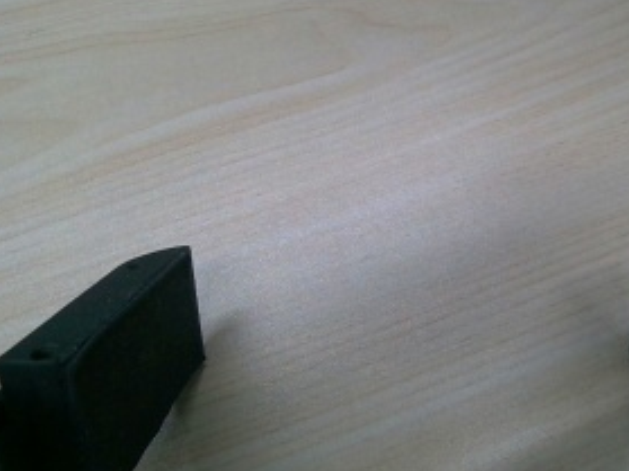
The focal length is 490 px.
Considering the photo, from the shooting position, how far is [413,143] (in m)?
0.146

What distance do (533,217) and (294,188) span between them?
67mm

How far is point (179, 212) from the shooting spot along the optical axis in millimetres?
141

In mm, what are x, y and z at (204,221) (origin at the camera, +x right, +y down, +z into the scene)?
(-30, -4, 138)

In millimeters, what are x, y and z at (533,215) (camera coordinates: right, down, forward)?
(60, -6, 129)

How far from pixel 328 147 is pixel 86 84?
0.270ft

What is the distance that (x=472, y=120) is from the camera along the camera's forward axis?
147mm

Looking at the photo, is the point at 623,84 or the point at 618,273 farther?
the point at 623,84

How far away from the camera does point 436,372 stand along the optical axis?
111 mm

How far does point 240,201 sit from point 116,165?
3.9 cm

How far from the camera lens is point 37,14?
186 millimetres

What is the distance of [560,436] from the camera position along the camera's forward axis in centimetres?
10.3

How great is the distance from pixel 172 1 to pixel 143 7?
10 millimetres

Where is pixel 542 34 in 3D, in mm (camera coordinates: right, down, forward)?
(79, -70, 162)

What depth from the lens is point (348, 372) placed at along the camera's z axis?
11.5 cm

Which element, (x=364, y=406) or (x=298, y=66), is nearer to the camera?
(x=364, y=406)

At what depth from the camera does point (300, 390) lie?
0.114m

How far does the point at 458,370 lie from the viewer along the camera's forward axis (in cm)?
11.0

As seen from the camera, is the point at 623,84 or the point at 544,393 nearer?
the point at 544,393

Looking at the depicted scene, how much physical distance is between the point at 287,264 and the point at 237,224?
0.74 inches

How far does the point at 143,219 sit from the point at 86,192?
1.9cm
